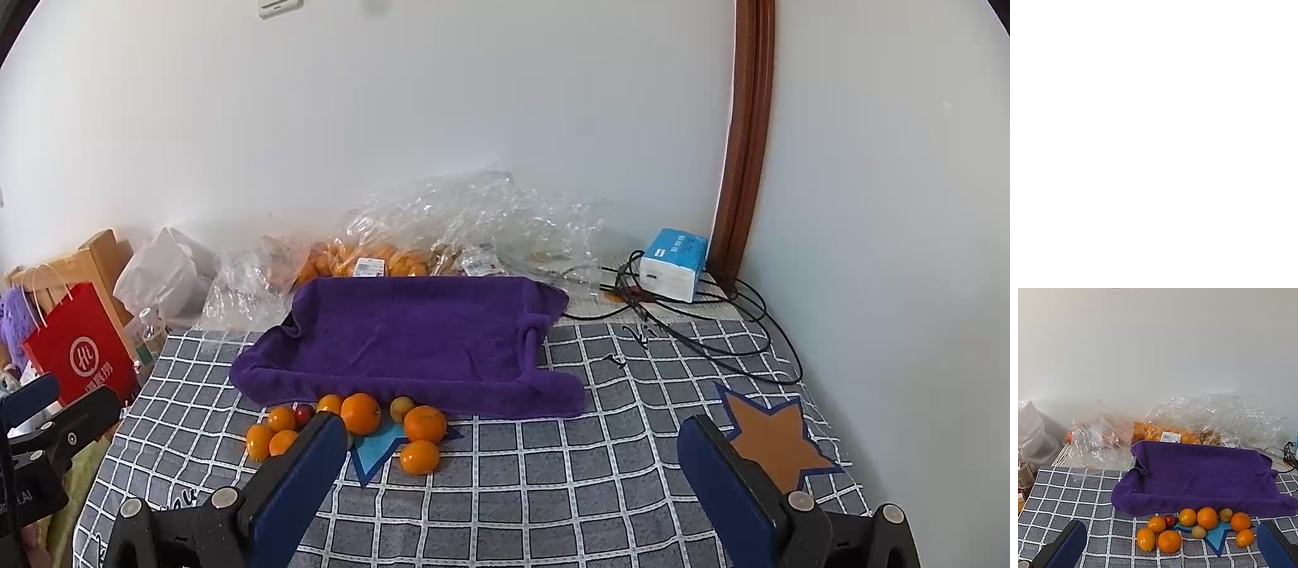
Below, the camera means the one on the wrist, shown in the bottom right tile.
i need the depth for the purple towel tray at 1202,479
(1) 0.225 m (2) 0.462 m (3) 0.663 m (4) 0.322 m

(2)

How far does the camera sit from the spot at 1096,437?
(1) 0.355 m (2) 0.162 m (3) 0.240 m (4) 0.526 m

(4)

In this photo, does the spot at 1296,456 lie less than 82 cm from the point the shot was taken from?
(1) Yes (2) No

(1)

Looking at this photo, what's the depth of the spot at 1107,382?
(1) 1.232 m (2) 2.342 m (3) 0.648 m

(3)

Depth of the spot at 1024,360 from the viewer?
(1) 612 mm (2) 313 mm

(1)

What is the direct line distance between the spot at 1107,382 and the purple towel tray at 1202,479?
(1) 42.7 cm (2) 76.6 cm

(1)

